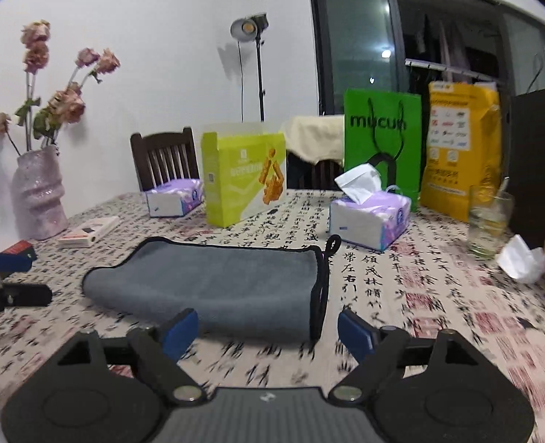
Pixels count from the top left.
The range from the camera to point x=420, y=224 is 48.5 cm.
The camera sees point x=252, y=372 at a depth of 19.2 cm.
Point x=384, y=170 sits 55.0 cm from the camera.
